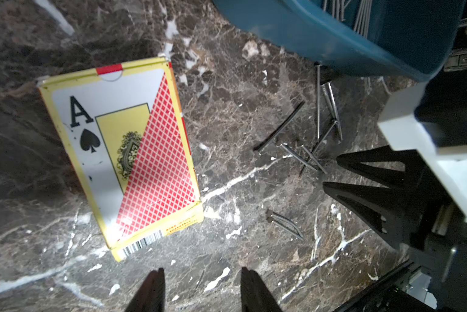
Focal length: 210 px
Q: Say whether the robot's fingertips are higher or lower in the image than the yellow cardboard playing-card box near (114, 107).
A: lower
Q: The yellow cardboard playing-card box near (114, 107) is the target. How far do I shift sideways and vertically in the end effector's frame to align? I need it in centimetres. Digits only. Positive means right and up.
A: (-4.8, 6.3)
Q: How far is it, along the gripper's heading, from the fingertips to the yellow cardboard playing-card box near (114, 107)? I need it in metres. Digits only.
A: 0.049
